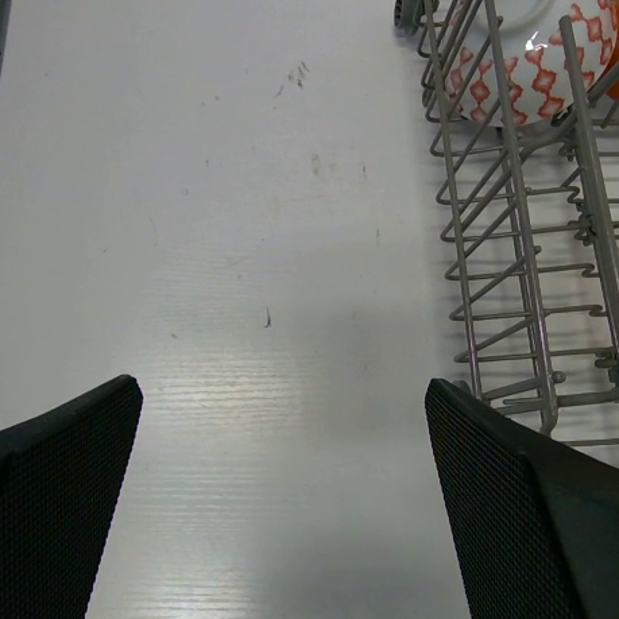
**The red-and-white patterned bowl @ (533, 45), left of the hand or right of it? Format: JSON**
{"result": "right"}

**Is the gap between the fingertips and the rack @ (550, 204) smaller than 50 cm? Format: JSON**
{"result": true}

**How much more must the gripper move forward for its fingers to be level with the red-and-white patterned bowl? [centimeters] Format: JSON**
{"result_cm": 26.5}

